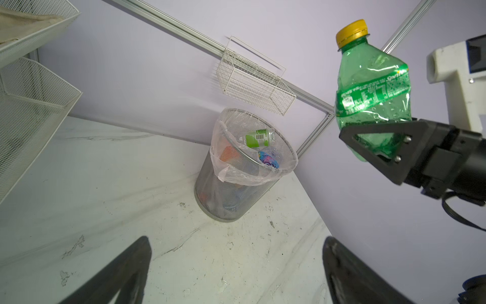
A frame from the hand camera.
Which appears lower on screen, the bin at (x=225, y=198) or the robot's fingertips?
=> the robot's fingertips
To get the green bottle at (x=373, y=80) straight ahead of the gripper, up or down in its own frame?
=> up
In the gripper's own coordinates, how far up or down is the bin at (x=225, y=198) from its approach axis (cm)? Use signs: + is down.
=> 26.2
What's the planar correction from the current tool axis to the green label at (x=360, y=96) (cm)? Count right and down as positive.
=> [15.5, -4.7]
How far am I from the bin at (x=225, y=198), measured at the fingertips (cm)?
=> 42.4
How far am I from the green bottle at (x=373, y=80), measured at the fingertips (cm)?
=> 23.3
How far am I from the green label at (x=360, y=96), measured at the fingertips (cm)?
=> 22.4
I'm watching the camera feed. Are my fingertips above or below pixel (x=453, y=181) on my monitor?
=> below
